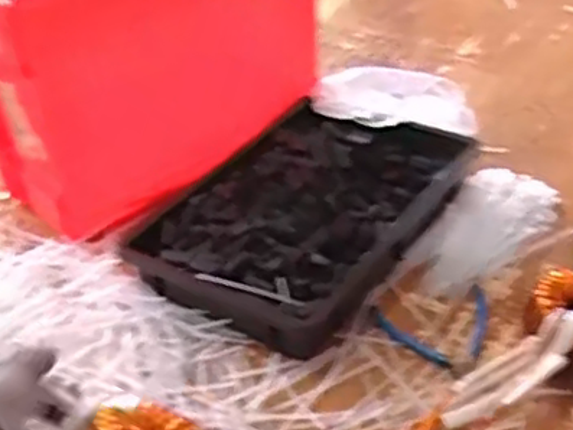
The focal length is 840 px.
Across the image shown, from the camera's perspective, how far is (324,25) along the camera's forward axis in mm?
1492

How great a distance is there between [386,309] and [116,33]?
392 mm

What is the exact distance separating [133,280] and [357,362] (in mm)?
260

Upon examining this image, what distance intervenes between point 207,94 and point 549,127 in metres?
0.47

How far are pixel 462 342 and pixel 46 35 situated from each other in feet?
1.62

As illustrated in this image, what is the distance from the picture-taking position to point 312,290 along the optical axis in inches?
32.50

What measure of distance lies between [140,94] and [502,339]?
0.46 metres

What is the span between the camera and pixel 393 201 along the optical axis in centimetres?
97.8

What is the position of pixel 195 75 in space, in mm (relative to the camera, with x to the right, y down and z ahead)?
(-102, -153, 969)

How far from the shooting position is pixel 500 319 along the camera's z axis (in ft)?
2.73

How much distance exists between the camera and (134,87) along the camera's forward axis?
0.93 m

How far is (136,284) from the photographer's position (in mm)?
878

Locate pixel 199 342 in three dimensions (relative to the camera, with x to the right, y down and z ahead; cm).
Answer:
(-8.6, 12.8, 82.8)

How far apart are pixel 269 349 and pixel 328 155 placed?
0.28 m

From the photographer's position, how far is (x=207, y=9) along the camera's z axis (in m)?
0.94

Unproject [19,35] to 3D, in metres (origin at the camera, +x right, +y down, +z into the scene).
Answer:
(-0.248, -0.164, 0.808)

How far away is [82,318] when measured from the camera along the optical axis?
2.802 ft

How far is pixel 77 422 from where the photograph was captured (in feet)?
1.75

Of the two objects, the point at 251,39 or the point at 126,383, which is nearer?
the point at 126,383
